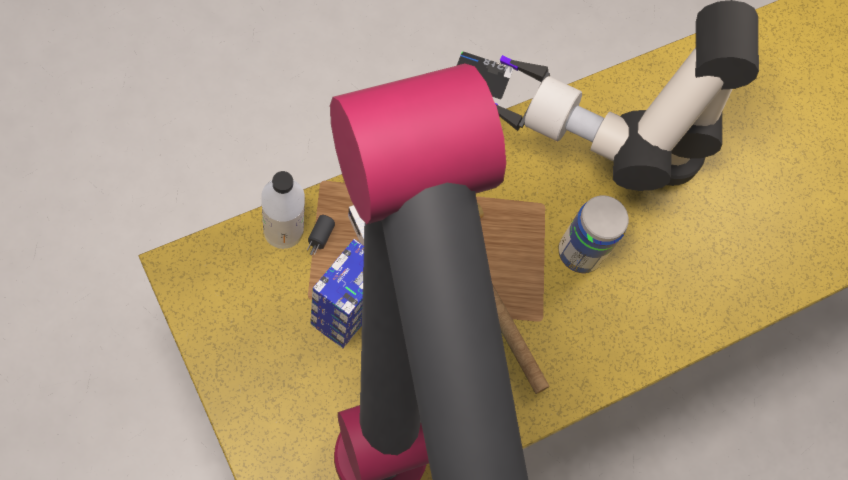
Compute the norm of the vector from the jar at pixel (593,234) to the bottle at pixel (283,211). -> 46 centimetres
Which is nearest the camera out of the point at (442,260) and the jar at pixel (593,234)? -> The point at (442,260)
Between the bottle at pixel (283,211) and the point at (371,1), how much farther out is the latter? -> 107 centimetres
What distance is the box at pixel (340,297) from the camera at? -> 147 centimetres
